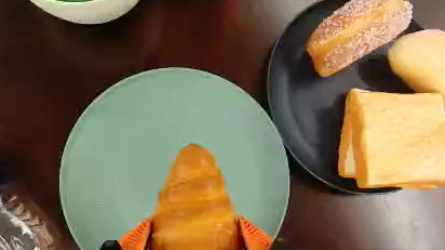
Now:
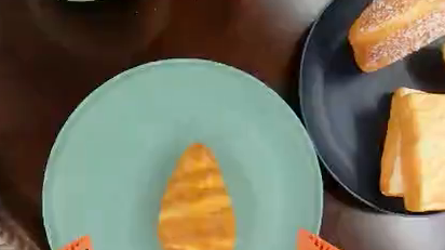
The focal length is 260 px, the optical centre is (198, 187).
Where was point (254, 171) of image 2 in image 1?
[233, 159]
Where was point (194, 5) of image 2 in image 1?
[182, 26]
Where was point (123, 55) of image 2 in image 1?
[124, 67]
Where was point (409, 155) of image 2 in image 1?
[358, 142]
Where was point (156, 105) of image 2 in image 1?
[151, 106]
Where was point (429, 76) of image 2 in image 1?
[378, 78]
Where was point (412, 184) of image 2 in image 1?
[361, 166]
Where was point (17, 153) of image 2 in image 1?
[37, 146]
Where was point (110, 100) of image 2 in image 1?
[114, 102]
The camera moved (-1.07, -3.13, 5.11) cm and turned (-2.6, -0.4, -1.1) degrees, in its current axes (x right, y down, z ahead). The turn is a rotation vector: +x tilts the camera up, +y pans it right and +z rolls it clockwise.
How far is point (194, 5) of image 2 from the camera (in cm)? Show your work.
Same point in image 1: (182, 26)
Lens distortion: small
With the camera's turn undone = (182, 26) rotated by (2.6, 0.4, 1.1) degrees = (187, 9)
Disparity in x = 187 − 194 = -7 px, too small to triangulate
Estimated depth ≈ 25.8 cm
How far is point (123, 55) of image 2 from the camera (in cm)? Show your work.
Same point in image 1: (124, 67)
Lens distortion: small
With the camera's turn undone = (124, 67) rotated by (2.6, 0.4, 1.1) degrees = (127, 51)
Disparity in x = 127 − 123 = 4 px, too small to triangulate
Estimated depth ≈ 25.1 cm
